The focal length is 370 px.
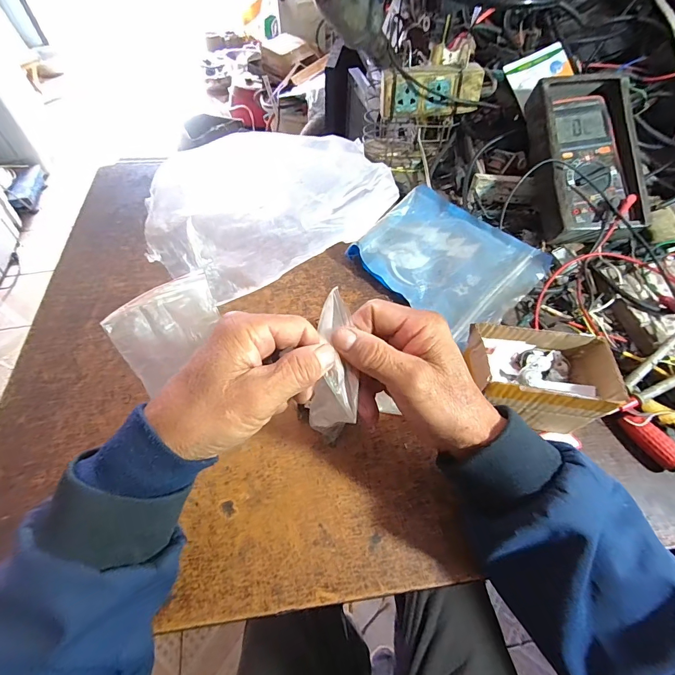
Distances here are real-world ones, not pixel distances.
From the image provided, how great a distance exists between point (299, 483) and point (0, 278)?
1816mm

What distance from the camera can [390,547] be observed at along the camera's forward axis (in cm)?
29.5

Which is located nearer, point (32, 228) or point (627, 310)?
point (627, 310)

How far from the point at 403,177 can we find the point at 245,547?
0.547 meters

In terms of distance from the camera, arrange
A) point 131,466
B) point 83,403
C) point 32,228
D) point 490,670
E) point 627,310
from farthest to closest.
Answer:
1. point 32,228
2. point 490,670
3. point 627,310
4. point 83,403
5. point 131,466

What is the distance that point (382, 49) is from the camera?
19.36 inches

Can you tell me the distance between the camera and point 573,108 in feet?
1.586

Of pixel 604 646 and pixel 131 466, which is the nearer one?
pixel 131 466

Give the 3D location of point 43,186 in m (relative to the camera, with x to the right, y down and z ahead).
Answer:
(-1.536, -0.788, 1.933)

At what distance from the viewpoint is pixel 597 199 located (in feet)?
1.499

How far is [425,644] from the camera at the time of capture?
1.757 ft

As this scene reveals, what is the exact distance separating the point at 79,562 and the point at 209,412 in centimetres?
9.5

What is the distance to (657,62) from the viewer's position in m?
0.624

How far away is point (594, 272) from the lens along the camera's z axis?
45.0 cm

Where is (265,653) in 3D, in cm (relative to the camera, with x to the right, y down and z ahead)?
(-9.2, 40.4, 47.3)

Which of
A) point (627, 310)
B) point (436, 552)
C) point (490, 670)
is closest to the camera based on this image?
point (436, 552)

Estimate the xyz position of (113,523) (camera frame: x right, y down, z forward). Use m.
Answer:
(-0.119, 0.099, 0.196)

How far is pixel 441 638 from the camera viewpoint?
528 mm

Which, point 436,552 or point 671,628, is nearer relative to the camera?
point 671,628

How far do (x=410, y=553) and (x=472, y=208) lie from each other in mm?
474

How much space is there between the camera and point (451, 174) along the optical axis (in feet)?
1.865

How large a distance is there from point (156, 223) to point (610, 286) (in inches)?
20.19

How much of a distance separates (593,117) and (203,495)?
25.05 inches
